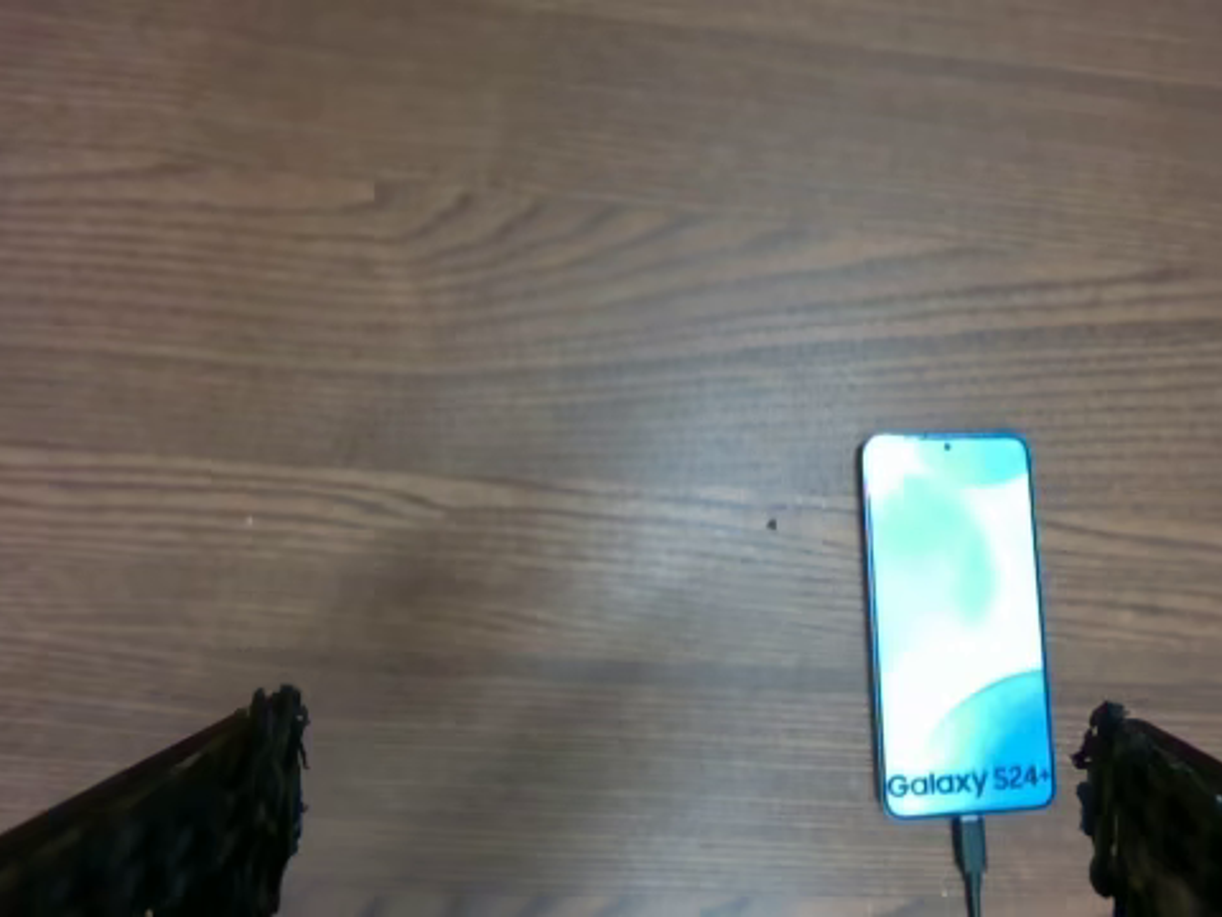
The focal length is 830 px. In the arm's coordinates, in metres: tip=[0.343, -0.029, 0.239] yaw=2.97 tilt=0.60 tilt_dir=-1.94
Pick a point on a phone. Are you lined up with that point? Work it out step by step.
Phone: pixel (950, 543)
Going straight down, the gripper lands at: (619, 621)
Gap right in the picture ≈ 0.138 m
Gap up in the picture ≈ 0.033 m
Picture right, in the arm's axes = (cos(yaw), sin(yaw)) = (cos(2.97), sin(2.97)) = (-0.985, 0.171)
Picture up, in the arm's axes = (-sin(yaw), cos(yaw)) = (-0.171, -0.985)
Move = gap right · picture right + gap up · picture up = 0.138 · (-0.985, 0.171) + 0.033 · (-0.171, -0.985) = (-0.142, -0.009) m
Target = tip + move = (0.343, -0.029) + (-0.142, -0.009) = (0.201, -0.038) m
Length of the move = √((-0.142)² + (-0.009)²) = 0.142 m
Lined up (within 0.02 m)? 0.142 ≥ 0.02, so no
